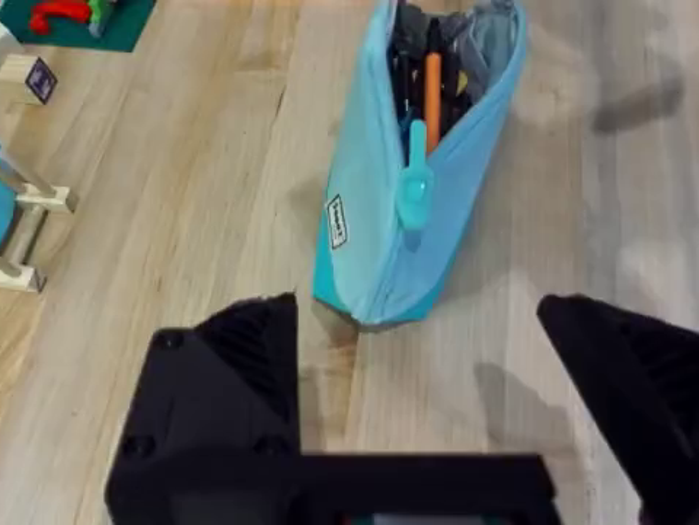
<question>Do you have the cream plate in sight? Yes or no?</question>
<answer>No</answer>
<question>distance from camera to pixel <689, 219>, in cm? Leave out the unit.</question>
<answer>36.7</answer>
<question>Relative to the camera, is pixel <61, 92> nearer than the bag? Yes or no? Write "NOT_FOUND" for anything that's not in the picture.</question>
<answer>No</answer>
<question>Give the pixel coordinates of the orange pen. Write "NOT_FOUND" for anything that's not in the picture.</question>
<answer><434, 88></answer>
